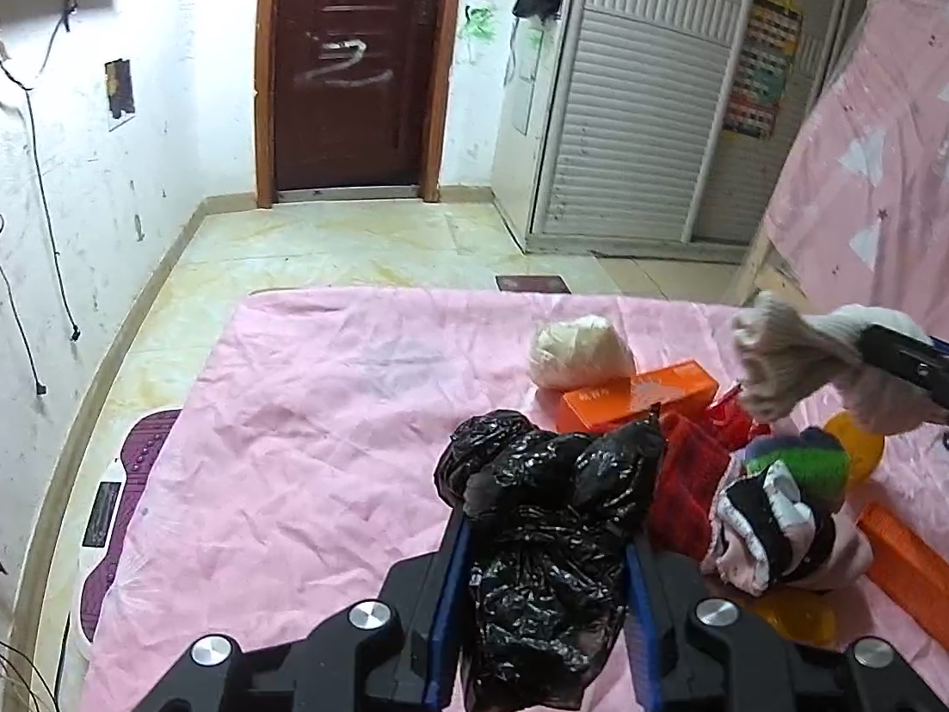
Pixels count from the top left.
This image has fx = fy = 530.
**Question:** Scanning the photo from top to bottom, do you reach the white wad at (x=582, y=349) after the striped sock ball at (x=785, y=511)?
**Answer:** no

**Question:** If the red cloth at (x=689, y=479) were pushed directly away from the centre of the photo, which way would it move in the image, left or right?
**Answer:** right

